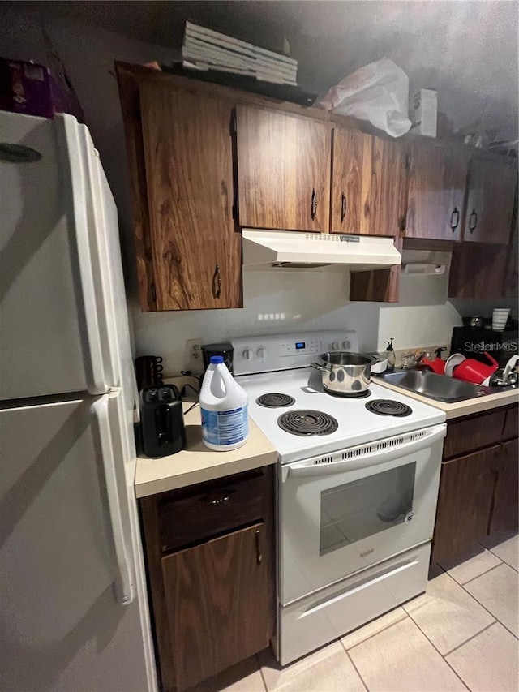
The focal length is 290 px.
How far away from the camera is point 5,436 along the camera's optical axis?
0.58m

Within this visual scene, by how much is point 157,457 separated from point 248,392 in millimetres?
620

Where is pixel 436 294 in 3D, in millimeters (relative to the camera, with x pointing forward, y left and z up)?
(2035, -1255, 368)

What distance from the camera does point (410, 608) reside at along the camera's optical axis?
1369 mm

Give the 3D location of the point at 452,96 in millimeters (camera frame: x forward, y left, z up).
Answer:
(1577, -1062, 1367)

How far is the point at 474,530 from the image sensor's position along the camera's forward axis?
1497 mm

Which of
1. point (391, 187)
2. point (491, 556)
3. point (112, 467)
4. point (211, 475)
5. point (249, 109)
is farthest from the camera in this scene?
point (491, 556)

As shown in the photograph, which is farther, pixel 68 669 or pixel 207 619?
pixel 207 619

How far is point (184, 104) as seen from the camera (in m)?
1.01

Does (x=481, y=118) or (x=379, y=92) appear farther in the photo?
(x=481, y=118)

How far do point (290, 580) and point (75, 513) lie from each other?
82 cm

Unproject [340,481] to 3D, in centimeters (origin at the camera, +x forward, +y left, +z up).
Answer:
(104, -29, -49)

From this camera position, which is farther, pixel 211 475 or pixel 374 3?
pixel 374 3

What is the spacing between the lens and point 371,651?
3.97ft

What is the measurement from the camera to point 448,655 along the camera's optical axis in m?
1.19

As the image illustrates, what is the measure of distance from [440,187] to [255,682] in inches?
92.9

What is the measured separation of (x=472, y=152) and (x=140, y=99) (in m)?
1.63

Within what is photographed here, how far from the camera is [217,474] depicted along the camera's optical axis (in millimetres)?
881

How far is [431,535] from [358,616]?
1.57 feet

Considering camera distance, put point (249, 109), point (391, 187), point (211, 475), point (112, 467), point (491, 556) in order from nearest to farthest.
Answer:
point (112, 467) < point (211, 475) < point (249, 109) < point (391, 187) < point (491, 556)

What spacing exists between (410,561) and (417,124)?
2.05 metres

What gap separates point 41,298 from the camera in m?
0.56

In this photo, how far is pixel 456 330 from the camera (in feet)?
6.91
